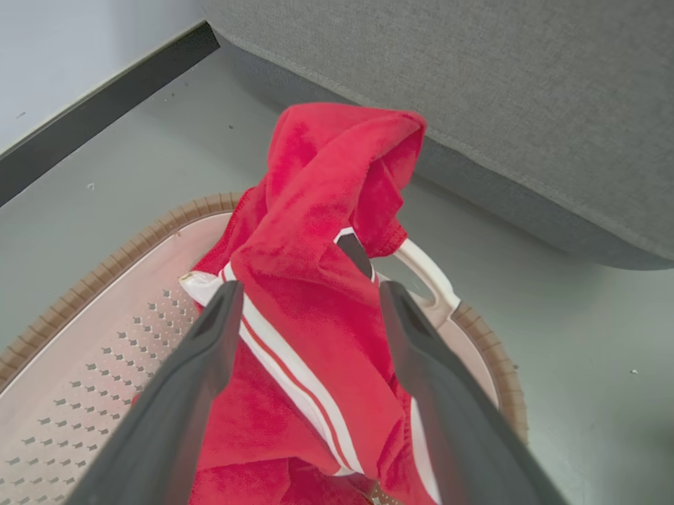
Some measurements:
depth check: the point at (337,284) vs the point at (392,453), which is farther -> That would be the point at (392,453).
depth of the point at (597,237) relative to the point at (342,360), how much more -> The point at (597,237) sits 148 mm further back.
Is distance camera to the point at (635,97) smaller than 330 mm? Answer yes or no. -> yes
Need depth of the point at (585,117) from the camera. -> Depth: 226 mm.
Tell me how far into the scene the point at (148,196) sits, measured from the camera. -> Roughly 371 mm from the viewpoint.
